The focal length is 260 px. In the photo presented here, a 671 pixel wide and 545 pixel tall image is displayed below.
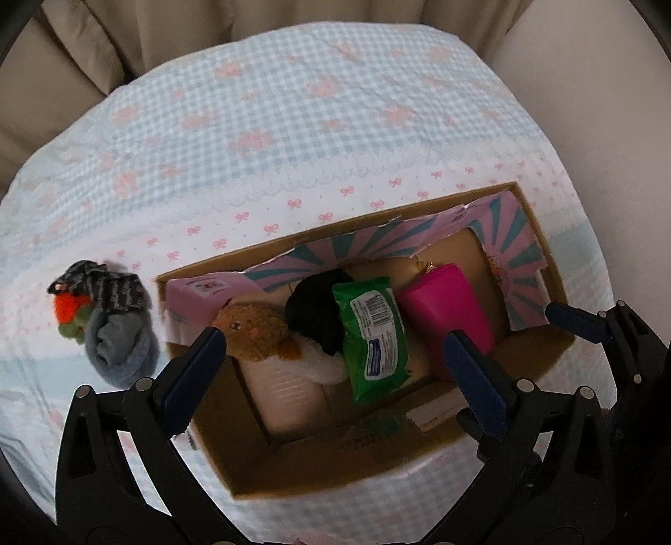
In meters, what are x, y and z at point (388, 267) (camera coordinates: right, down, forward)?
(0.053, 0.009, 0.255)

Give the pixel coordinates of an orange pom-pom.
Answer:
(71, 307)

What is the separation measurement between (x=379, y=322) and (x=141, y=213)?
31.6 cm

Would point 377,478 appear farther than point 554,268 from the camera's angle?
No

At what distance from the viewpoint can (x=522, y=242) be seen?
0.20 metres

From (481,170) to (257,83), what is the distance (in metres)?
0.36

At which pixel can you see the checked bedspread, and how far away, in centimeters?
(272, 126), 30.5 centimeters

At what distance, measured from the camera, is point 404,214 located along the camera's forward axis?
0.18 meters

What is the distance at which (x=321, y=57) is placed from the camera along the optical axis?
0.33 metres

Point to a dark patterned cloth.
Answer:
(102, 285)

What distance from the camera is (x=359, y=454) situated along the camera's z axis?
0.15 m

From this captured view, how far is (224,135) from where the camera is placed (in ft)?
0.99

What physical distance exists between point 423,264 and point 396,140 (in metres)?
0.17

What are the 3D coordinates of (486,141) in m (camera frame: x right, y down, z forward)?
(0.235, -0.183, 0.323)

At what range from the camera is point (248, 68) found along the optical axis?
0.32 meters

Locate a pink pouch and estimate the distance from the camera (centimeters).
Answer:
[446,310], 20.6 centimeters

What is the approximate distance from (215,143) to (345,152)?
0.579 ft

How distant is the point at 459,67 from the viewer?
1.213 ft

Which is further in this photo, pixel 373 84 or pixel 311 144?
pixel 373 84

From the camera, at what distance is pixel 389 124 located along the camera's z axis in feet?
1.04

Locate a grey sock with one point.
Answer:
[120,345]

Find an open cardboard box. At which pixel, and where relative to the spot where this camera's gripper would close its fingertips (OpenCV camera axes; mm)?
(540, 247), offset (181, -45, 45)

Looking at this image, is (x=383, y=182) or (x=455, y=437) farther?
(x=383, y=182)
